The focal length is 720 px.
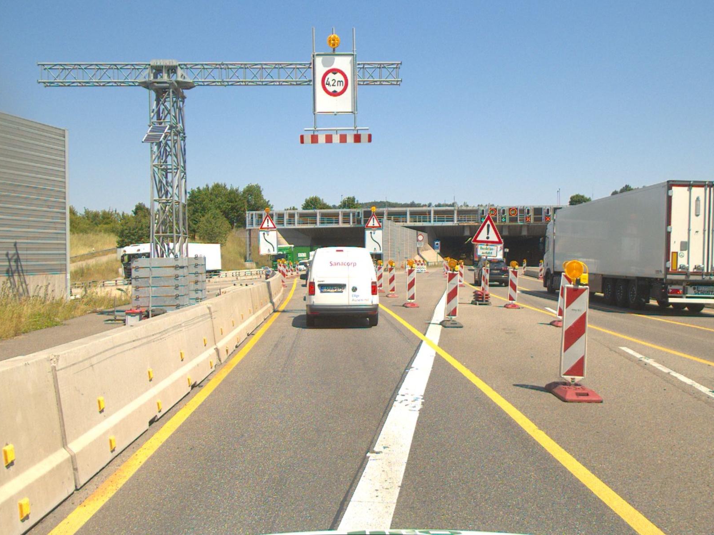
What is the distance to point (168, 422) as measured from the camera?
703 cm

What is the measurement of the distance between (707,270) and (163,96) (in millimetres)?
16626

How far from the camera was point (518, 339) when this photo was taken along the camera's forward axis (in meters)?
14.2

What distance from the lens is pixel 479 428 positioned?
6.71 m

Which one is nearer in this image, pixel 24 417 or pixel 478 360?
pixel 24 417

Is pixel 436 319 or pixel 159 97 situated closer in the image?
pixel 436 319

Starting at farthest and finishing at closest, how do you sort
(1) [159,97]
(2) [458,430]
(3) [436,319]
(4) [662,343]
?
(1) [159,97] > (3) [436,319] > (4) [662,343] > (2) [458,430]

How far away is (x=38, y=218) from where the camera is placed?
75.6 ft

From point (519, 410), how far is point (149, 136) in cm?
1296

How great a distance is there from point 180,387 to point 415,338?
7103 millimetres

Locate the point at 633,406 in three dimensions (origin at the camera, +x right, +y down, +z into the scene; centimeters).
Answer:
(299, 144, 776)

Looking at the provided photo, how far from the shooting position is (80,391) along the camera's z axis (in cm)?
525

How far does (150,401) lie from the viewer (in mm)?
6884

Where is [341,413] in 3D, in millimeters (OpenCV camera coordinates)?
(-155, 1415, 7319)

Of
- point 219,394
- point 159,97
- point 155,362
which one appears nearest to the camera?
point 155,362

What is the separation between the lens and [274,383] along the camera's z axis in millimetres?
9365

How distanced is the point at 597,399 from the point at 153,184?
14263mm

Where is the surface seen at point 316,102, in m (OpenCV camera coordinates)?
(-1.14, -4.41, 20.17)

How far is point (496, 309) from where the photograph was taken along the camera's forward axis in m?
23.4

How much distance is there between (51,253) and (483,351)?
16.8 m

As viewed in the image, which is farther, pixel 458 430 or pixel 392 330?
pixel 392 330

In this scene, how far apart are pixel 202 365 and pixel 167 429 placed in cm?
269

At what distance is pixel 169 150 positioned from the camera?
2017cm
